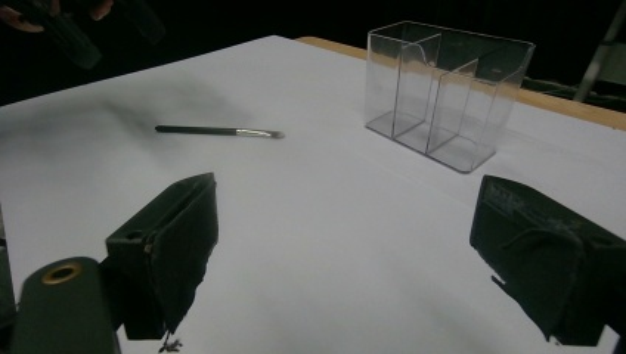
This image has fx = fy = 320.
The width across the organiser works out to 5.2 inches.
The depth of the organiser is 10.1 inches.
